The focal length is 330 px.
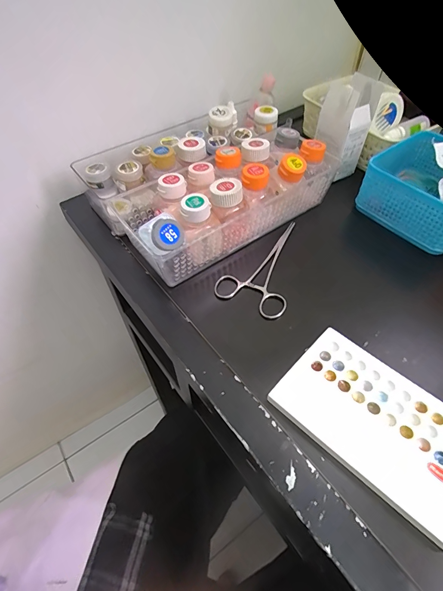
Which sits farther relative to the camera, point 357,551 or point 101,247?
point 101,247

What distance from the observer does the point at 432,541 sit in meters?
0.221

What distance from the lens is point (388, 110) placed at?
44.4 cm

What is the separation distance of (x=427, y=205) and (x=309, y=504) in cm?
32.6

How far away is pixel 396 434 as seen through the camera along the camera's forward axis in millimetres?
259

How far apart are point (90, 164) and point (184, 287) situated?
198 millimetres

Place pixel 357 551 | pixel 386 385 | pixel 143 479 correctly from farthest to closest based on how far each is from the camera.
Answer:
pixel 143 479
pixel 386 385
pixel 357 551

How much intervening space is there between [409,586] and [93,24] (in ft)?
1.651

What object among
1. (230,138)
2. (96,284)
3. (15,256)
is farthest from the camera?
(96,284)

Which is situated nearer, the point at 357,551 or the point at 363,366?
the point at 357,551

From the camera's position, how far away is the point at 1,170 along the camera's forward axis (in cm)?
34.6

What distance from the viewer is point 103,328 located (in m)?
0.688

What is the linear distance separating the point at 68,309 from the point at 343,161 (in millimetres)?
532

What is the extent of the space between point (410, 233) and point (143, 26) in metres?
0.404

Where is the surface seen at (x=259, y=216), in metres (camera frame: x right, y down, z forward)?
(0.042, -0.087, 0.363)

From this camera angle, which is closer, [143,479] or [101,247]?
[143,479]

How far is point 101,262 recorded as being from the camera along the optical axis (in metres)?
0.450

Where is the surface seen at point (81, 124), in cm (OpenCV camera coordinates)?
(-16.6, -20.2, 39.2)

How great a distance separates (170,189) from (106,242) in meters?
0.137

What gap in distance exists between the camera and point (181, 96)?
0.569 metres

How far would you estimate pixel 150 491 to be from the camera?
373 mm

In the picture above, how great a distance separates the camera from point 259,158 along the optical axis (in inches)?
15.87

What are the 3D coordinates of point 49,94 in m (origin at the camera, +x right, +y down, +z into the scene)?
(-0.156, -0.181, 0.300)
